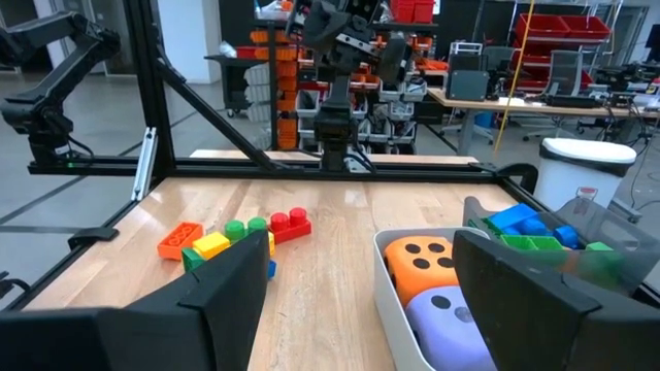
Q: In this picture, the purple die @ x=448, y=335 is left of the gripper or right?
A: Right
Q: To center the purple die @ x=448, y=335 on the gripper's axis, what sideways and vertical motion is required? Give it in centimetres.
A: Right 7.7 centimetres, then down 13.7 centimetres
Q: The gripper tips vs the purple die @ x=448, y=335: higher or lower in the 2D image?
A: Higher
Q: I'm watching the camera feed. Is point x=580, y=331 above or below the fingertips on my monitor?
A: Below
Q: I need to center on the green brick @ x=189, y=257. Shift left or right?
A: Left
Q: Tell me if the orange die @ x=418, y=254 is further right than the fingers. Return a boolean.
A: True
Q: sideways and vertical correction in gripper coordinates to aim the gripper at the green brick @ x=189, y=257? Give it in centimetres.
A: Left 17.9 centimetres, then down 15.8 centimetres
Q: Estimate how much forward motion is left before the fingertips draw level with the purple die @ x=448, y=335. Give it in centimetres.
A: 10.0 centimetres
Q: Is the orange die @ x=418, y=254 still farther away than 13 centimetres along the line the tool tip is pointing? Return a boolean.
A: True
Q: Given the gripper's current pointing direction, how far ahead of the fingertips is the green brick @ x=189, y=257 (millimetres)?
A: 240 millimetres
